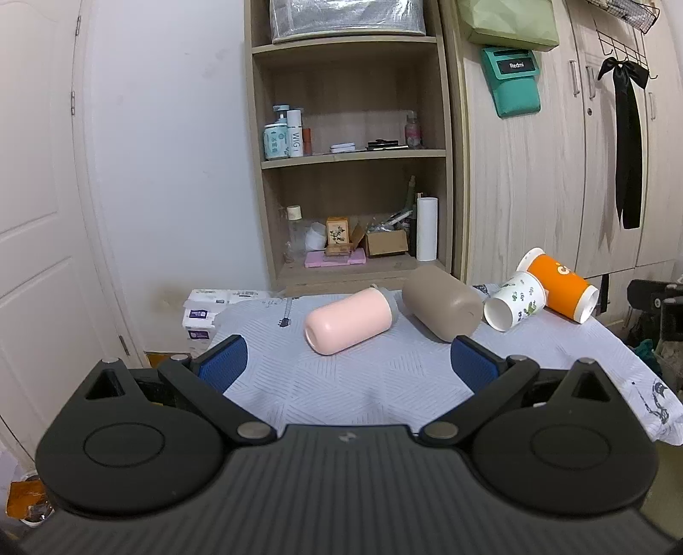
In this picture, how far from the camera is point (549, 325)? Round it.
Roughly 41 cm
In this picture, how far from the camera is point (313, 287)? Round it.
Roughly 85 cm
In this picture, how far from the camera is point (410, 164)? Round it.
Roughly 102 cm
In this picture, how far from the camera is point (150, 242)? Round it.
Roughly 117 cm
In this picture, how far from the camera is point (198, 173)? Round it.
Roughly 109 cm
